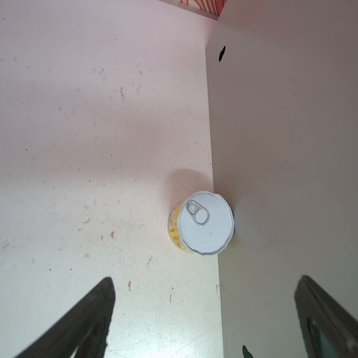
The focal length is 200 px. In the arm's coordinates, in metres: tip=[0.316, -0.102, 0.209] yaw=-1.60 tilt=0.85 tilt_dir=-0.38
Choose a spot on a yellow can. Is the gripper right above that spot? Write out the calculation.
Yellow can: pixel (201, 223)
Where the gripper would land: (148, 262)
Error right in the image ≈ 0.053 m
Error up in the image ≈ 0.045 m
Image right, in the arm's axes = (cos(yaw), sin(yaw)) = (cos(-1.60), sin(-1.60)) = (-0.029, -1.000)
Image up, in the arm's axes = (-sin(yaw), cos(yaw)) = (1.000, -0.029)
Move = error right · image right + error up · image up = 0.053 · (-0.029, -1.000) + 0.045 · (1.000, -0.029) = (0.043, -0.054) m
Target = tip + move = (0.316, -0.102) + (0.043, -0.054) = (0.359, -0.156) m
Length of the move = √(0.043² + (-0.054)²) = 0.069 m
Lined up (within 0.02 m)? 0.069 ≥ 0.02, so no
